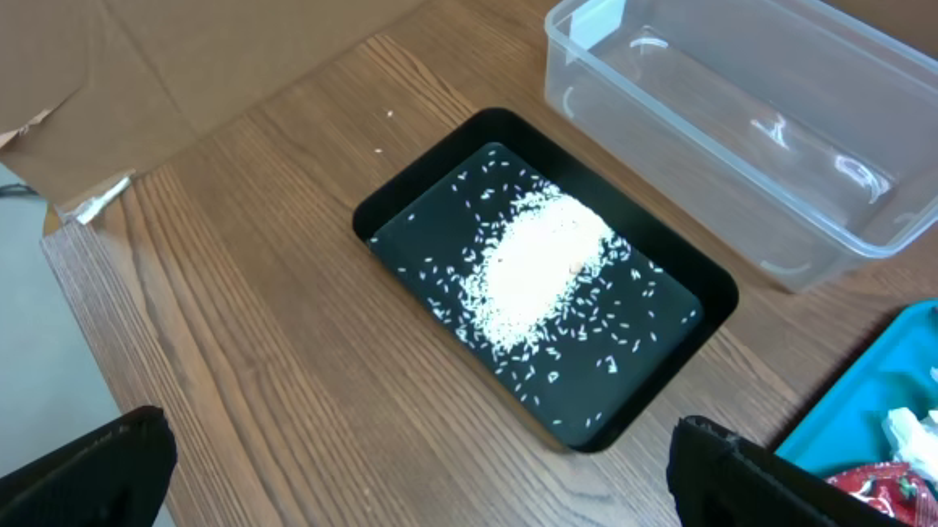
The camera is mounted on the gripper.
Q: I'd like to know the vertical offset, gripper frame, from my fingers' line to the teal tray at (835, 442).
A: 0.214 m down
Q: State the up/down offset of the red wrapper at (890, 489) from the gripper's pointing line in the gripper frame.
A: 0.218 m down
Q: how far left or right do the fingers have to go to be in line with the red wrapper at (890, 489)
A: 0.306 m right
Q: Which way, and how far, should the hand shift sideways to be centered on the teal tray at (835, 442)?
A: 0.295 m right
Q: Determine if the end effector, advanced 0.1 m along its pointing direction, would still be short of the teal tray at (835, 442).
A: yes
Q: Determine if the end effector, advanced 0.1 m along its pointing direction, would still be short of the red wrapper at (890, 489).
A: yes
